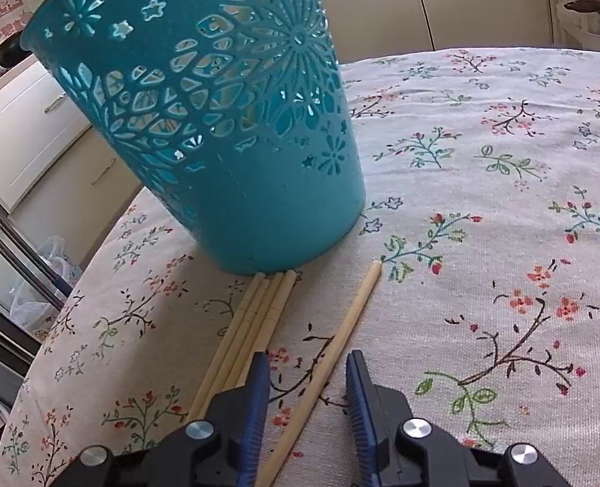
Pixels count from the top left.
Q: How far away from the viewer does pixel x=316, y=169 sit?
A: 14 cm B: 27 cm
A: A
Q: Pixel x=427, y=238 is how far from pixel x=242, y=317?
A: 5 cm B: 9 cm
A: B
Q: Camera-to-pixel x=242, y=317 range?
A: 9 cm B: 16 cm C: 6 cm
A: B
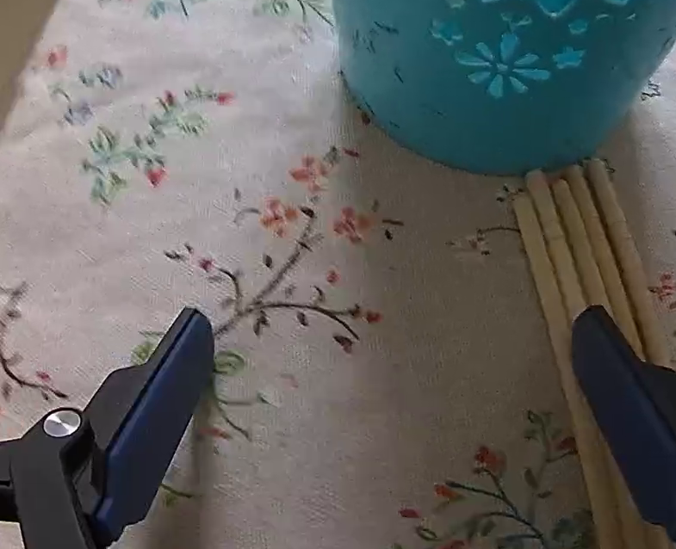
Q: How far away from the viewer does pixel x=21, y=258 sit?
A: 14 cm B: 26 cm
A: A
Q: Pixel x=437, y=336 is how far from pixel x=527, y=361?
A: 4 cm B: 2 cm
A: B
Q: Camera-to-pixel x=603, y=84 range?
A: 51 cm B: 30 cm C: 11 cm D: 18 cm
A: C
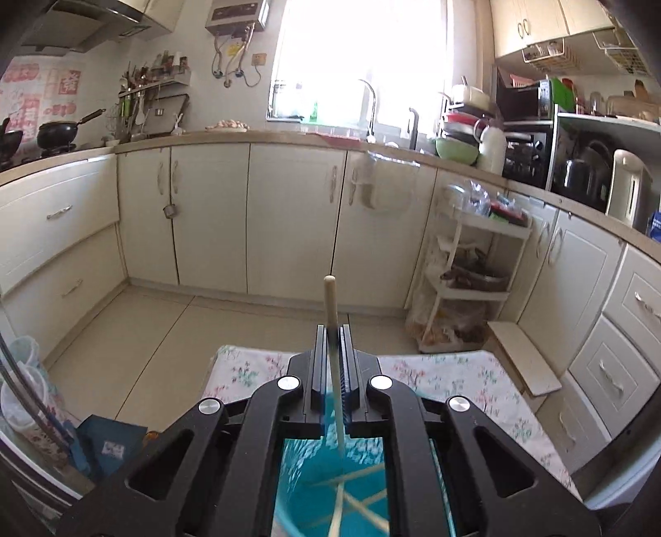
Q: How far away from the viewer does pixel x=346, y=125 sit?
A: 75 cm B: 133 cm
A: B
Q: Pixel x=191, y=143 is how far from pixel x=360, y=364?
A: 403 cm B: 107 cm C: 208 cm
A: B
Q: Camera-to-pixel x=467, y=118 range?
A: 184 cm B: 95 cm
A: B
